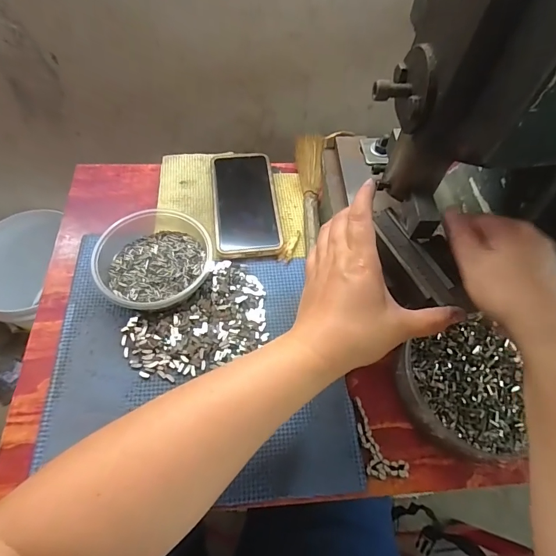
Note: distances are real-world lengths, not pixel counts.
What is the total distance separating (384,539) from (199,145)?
651mm

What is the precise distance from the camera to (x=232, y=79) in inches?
23.12

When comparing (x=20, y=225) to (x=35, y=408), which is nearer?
(x=35, y=408)

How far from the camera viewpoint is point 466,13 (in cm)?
20.9

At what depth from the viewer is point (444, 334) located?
392mm

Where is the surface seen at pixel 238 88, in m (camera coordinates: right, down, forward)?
(-0.063, -0.300, 0.595)

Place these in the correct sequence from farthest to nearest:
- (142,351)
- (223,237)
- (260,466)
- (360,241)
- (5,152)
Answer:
(5,152)
(223,237)
(142,351)
(260,466)
(360,241)

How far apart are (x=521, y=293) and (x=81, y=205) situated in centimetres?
47.0

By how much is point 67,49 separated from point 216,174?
0.34m

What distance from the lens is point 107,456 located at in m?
0.23

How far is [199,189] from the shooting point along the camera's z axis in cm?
48.6

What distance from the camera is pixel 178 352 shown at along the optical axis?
1.230ft

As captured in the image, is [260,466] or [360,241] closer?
[360,241]

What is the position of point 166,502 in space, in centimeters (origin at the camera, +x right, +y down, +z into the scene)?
(-6.6, 13.2, 23.4)

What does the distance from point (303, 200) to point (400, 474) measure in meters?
0.31

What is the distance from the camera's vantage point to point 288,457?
0.34 metres

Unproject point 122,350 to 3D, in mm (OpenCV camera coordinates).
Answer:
(-151, 70, 377)

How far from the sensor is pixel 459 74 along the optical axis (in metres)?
0.22

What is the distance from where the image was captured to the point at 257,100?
1.987ft

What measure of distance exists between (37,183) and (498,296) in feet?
3.13

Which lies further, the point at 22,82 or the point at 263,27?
the point at 22,82

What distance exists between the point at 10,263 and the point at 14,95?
1.467 feet

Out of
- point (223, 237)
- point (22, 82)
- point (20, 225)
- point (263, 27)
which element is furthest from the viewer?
point (20, 225)
